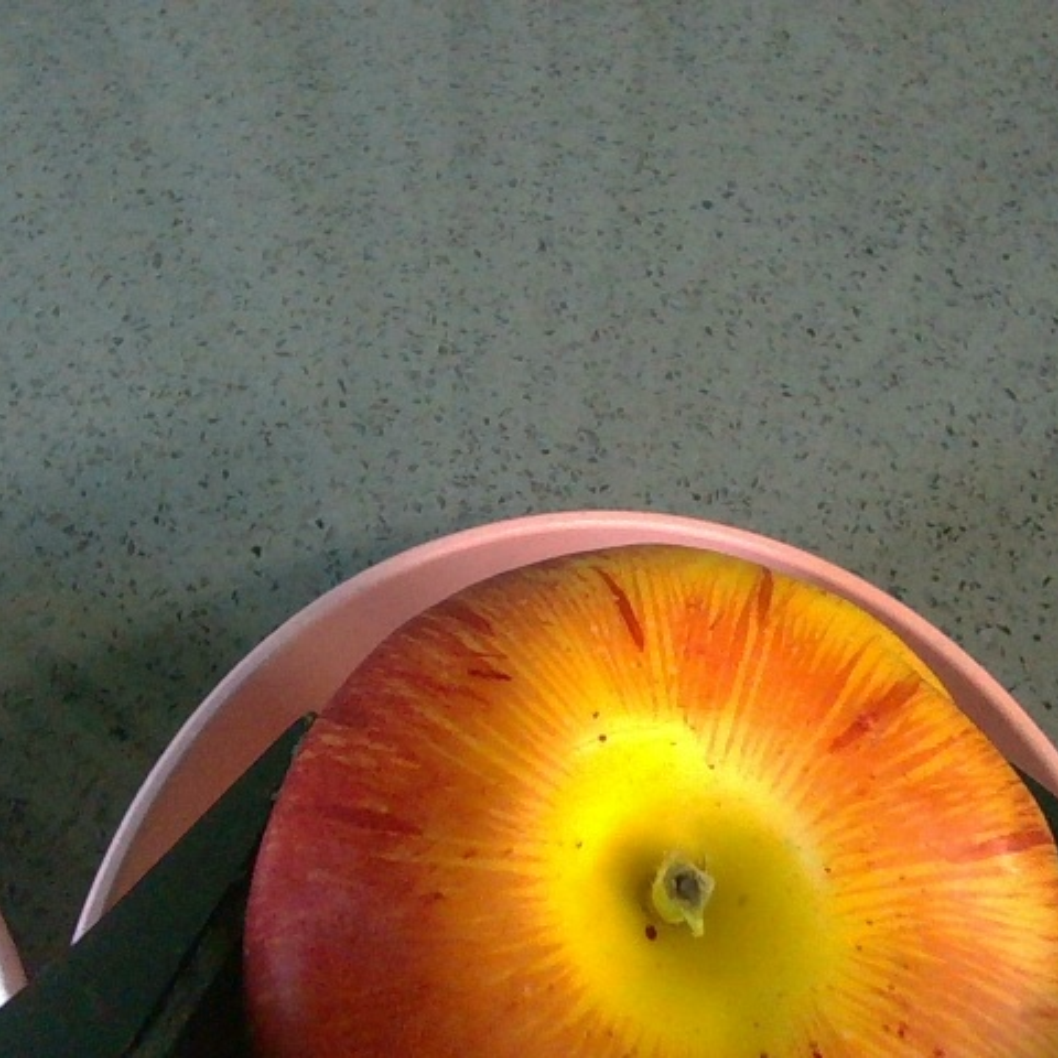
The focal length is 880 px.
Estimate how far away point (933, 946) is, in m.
0.063
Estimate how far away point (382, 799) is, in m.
0.066
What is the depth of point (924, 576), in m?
0.194
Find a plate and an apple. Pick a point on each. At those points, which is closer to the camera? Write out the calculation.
Plate: at (298, 666), depth ≈ 12.2 cm
Apple: at (646, 803), depth ≈ 6.9 cm
Depths: 6.9 < 12.2
Closer to the camera: apple
